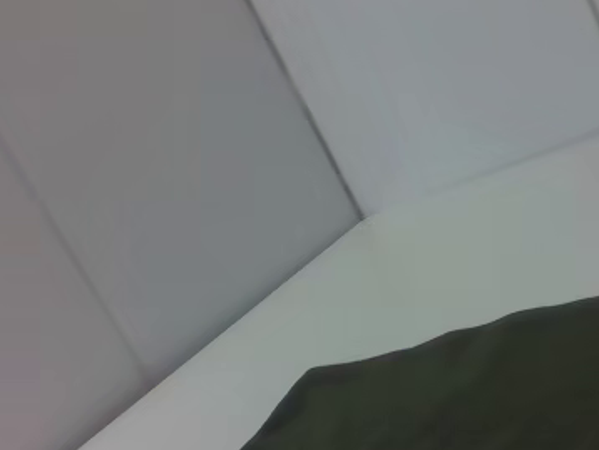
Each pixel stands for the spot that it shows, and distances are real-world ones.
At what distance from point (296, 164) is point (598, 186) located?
0.474m

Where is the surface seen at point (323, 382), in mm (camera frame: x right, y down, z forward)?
(19, 123, 789)

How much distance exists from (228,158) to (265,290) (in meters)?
0.165

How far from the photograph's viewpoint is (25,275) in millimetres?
1005

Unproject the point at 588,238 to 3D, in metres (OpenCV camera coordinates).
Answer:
(0.230, 0.010, 0.796)

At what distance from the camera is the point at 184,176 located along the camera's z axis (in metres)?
1.175

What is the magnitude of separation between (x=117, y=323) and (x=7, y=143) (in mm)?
210

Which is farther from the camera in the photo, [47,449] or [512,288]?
[47,449]

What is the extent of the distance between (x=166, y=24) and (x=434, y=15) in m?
0.310

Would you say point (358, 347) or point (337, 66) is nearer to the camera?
point (358, 347)

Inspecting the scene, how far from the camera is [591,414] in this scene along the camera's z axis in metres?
0.503

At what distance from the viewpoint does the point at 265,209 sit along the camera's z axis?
1.252 meters

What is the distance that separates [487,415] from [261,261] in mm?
684

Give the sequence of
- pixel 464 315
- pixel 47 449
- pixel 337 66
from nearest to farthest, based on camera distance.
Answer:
pixel 464 315 → pixel 47 449 → pixel 337 66

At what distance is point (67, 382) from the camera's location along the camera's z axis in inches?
39.76

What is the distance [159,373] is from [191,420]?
212mm

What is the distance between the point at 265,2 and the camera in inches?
51.07

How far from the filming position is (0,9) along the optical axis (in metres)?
1.057

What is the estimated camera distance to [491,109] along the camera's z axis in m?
1.178

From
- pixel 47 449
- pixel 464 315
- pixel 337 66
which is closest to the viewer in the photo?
pixel 464 315

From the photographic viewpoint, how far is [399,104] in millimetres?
1252

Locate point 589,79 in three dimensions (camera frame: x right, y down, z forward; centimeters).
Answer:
(31.3, -15.7, 108.9)

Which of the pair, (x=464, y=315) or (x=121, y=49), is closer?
(x=464, y=315)
